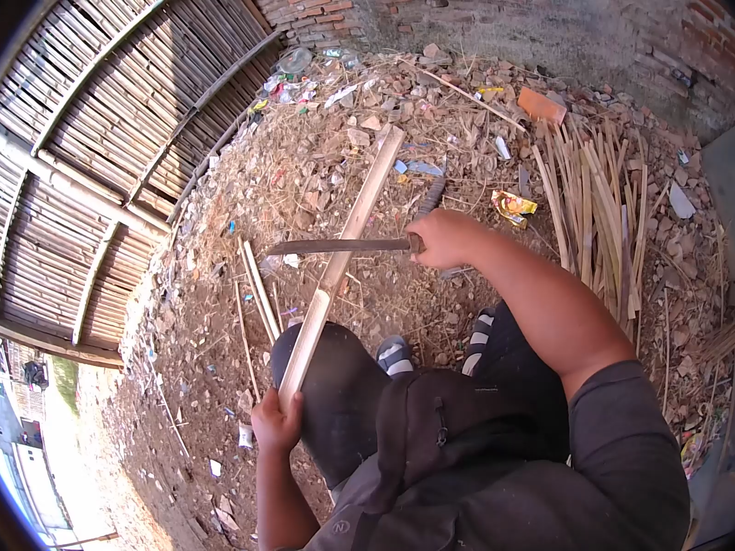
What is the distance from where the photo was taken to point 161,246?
134.3 centimetres

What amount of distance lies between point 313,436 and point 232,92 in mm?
1834

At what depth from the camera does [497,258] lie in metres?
0.33

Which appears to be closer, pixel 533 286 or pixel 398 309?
pixel 533 286

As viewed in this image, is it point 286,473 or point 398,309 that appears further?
point 398,309

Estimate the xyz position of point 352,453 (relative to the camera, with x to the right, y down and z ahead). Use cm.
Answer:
(-2.8, 28.7, 39.2)

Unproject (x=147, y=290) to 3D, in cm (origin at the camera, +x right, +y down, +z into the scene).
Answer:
(-130.8, 9.3, 129.7)

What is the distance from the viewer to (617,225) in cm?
57.0

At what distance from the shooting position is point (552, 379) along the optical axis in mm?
322

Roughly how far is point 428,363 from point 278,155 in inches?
42.89

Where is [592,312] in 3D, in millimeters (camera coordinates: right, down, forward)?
(247, 42, 237)

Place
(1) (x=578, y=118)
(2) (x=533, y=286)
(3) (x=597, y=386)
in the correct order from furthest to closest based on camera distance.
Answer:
(1) (x=578, y=118)
(2) (x=533, y=286)
(3) (x=597, y=386)

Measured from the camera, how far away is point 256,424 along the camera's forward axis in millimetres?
402

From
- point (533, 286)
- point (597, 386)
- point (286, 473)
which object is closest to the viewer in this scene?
point (597, 386)

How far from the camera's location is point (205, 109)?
1.25 meters

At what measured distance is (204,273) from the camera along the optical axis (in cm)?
117.6

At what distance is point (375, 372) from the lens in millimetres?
477

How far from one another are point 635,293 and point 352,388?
78.5 centimetres

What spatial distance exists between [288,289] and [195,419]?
2.574 ft

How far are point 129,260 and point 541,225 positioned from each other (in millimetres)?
2074

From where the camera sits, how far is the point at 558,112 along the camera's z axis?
0.70 meters

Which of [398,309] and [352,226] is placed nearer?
[352,226]

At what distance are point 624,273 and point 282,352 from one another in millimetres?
863
